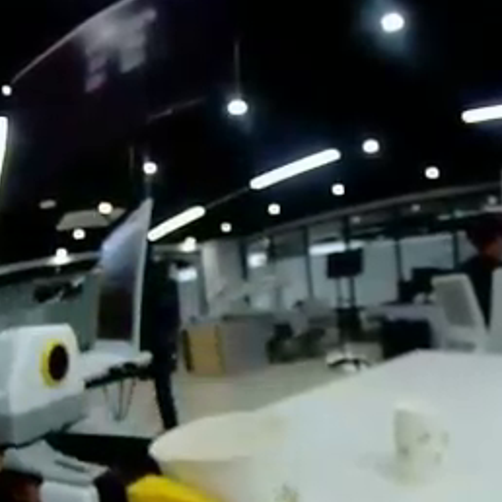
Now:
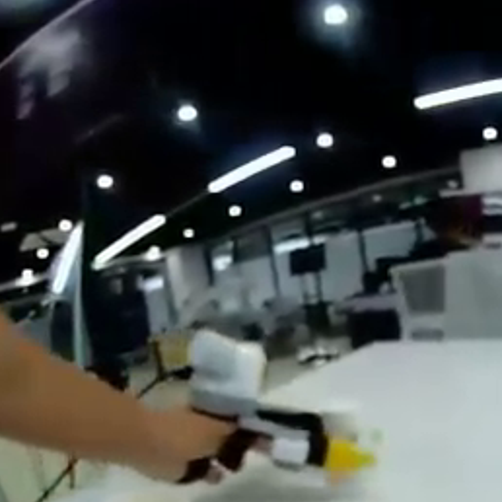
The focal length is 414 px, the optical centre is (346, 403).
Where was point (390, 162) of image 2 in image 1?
[432, 173]
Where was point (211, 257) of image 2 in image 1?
[246, 253]
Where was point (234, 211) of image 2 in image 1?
[273, 209]
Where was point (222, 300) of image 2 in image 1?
[255, 296]
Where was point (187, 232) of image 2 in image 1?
[225, 226]
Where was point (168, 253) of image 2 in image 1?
[203, 246]
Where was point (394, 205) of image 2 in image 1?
[432, 216]
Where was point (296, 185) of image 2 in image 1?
[338, 189]
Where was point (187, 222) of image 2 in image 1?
[226, 216]
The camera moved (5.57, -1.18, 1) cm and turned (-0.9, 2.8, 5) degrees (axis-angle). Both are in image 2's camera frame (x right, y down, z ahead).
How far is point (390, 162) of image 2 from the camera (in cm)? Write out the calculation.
In image 1: (432, 173)
Lens distortion: too large to triangulate
Depth ≈ 494.0 cm
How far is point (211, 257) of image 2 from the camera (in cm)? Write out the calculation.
In image 1: (246, 253)
Lens distortion: too large to triangulate
Depth ≈ 537.6 cm
